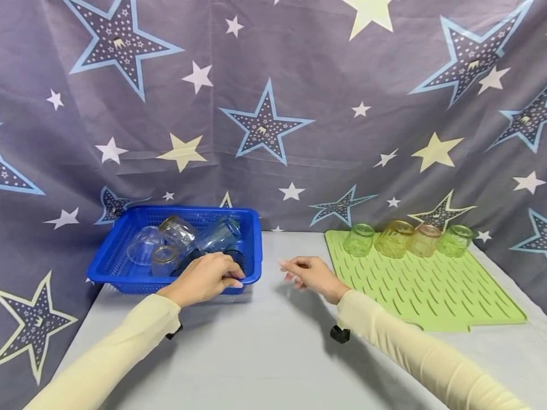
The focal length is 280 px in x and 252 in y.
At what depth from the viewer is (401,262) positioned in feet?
2.538

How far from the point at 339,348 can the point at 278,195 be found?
1.287ft

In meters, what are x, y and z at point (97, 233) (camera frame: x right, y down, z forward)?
(-0.395, 0.071, 0.595)

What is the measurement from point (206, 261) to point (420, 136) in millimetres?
571

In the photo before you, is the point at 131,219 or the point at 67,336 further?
the point at 131,219

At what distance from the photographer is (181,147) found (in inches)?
24.09

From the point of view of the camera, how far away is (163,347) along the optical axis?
523 mm

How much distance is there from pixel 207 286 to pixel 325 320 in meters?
0.298

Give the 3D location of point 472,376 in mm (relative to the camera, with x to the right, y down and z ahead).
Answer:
(245, 236, 361)

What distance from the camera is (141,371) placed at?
48.9 cm

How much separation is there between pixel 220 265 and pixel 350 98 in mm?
420

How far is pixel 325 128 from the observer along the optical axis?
584 mm

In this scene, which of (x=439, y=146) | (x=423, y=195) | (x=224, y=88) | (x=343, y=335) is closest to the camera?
(x=343, y=335)

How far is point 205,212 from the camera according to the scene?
2.475ft

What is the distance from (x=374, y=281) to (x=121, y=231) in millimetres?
640

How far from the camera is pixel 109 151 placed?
0.565 metres

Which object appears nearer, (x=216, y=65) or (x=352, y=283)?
(x=216, y=65)

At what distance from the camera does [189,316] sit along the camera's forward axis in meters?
0.577

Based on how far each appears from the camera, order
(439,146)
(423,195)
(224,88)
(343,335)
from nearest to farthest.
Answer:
(343,335), (224,88), (439,146), (423,195)

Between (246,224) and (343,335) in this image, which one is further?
(246,224)

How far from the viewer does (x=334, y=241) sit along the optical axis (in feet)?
2.692

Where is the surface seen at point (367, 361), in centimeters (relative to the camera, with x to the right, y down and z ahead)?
(17.5, 32.7, 53.5)

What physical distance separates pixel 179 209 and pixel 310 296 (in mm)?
417
